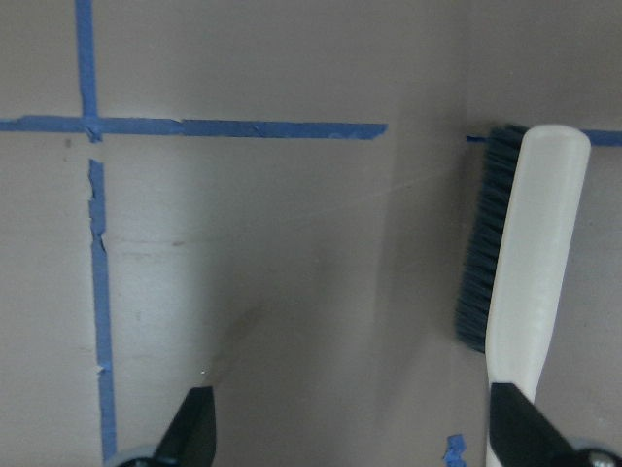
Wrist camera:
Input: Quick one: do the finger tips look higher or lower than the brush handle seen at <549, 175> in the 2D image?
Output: lower
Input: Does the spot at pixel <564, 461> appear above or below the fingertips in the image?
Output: below
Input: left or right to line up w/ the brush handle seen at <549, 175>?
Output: right
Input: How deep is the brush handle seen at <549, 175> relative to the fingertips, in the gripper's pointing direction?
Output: about 7.7cm
